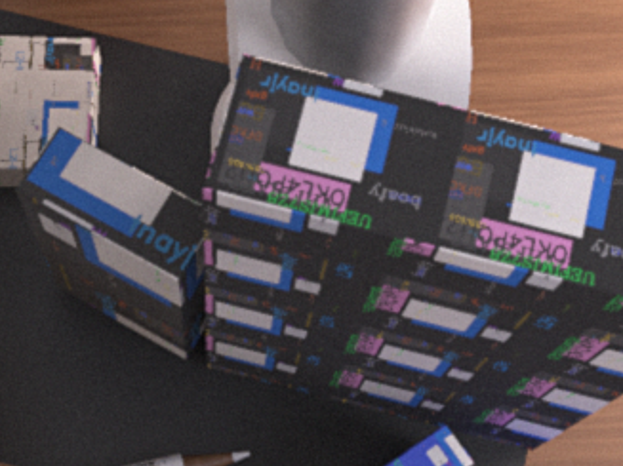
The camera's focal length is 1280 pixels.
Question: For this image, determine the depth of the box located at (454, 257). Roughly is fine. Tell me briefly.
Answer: Estimated at 466 mm.

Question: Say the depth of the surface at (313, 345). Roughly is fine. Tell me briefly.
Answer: It's about 639 mm away.

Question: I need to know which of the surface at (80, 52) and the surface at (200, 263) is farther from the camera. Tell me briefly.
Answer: Farther: the surface at (80, 52)

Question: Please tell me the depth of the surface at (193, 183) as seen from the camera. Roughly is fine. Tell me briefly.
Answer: 786 mm.

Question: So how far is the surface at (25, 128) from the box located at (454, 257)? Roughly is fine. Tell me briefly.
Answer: Best guess: 372 mm.

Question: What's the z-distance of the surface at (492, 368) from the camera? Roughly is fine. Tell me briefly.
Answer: The surface at (492, 368) sits about 597 mm away.

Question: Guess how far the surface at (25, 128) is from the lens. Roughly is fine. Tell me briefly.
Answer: Looks like 756 mm.

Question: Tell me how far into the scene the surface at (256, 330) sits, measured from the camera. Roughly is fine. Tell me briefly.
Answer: I'd estimate 638 mm.

